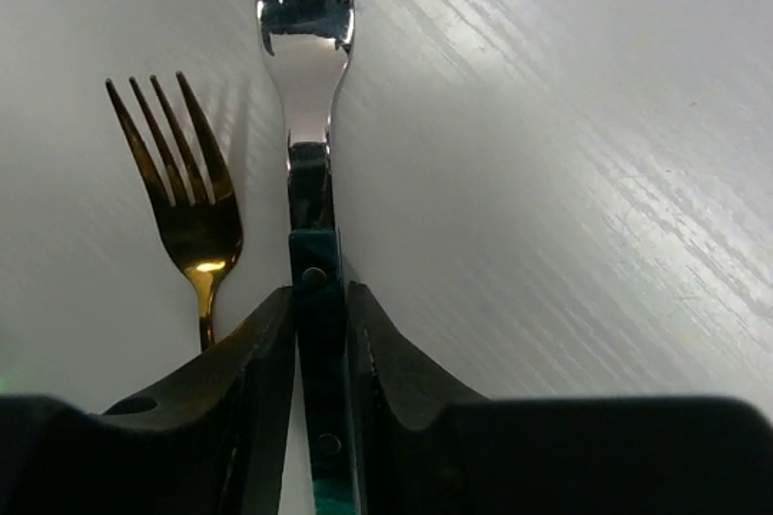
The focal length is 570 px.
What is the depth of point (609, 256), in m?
0.138
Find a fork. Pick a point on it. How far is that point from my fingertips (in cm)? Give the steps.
Where the fingertips would meet: at (322, 299), depth: about 14.9 cm
Fork: at (198, 218), depth: about 14.8 cm
Ahead = object depth - fingertip depth = 14.8 - 14.9 = -0.1 cm
Right of the fingertips: about -3.2 cm
Down from the fingertips: about -2.1 cm
Straight-line distance = sqrt(ahead^2 + right^2 + down^2) = sqrt((-0.1)^2 + (-3.2)^2 + (-2.1)^2) = 3.8 cm
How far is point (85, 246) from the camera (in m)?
0.160
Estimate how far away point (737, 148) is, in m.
0.128
